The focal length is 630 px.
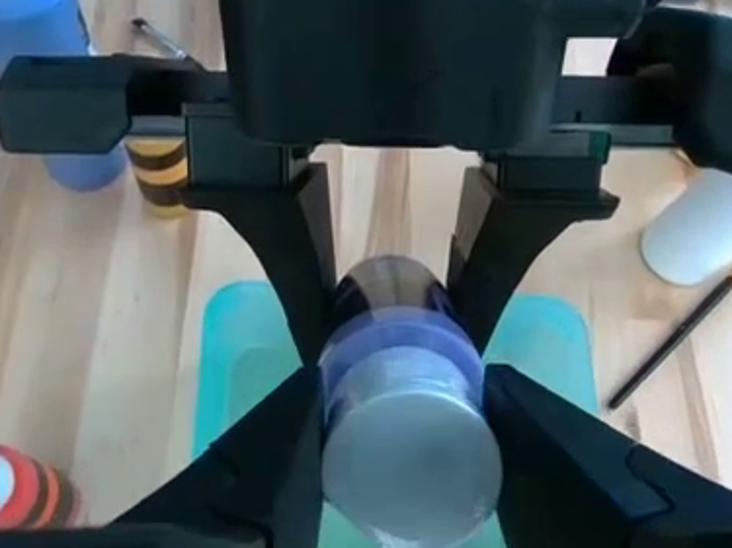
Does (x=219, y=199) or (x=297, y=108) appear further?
(x=219, y=199)

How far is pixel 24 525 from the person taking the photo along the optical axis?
25.3cm

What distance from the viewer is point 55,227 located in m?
0.371

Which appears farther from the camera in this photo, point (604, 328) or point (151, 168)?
point (604, 328)

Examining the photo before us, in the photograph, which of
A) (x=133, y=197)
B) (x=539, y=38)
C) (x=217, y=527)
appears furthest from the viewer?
(x=133, y=197)

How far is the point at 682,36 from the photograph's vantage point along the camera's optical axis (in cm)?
13.5

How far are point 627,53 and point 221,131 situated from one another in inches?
3.83

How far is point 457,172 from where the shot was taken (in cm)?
42.6

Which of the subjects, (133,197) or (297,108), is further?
(133,197)

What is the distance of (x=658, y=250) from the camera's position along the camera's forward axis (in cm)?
40.1

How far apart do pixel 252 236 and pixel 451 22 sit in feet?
0.270

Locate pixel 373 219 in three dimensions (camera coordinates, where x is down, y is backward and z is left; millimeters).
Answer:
(-34, -401, -5)

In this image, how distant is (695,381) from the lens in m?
0.382

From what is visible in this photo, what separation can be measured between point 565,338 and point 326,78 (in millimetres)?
265

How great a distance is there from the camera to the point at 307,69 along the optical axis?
0.086m

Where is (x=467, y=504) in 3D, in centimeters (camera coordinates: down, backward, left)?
(3.4, -9.2, -1.5)

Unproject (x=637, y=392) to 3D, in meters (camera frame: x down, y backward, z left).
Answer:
(0.070, -0.374, -0.160)

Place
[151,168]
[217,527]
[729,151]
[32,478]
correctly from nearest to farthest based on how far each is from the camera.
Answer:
[217,527], [729,151], [32,478], [151,168]

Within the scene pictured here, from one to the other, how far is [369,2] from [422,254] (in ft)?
1.039

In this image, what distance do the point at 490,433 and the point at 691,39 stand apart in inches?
3.80

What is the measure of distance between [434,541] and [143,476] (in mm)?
263

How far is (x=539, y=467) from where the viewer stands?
8.1 cm

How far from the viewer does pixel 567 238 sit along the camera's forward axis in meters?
0.414
